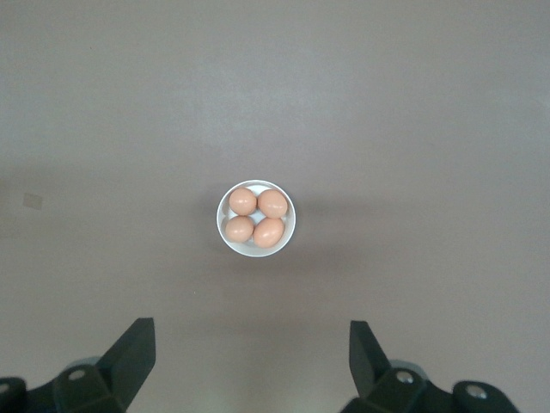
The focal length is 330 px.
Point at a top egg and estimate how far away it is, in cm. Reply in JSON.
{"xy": [241, 198], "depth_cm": 49.5}
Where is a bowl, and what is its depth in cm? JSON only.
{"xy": [247, 249], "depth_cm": 51.9}
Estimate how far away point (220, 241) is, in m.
0.556
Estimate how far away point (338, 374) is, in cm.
60.5
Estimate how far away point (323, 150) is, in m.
0.532
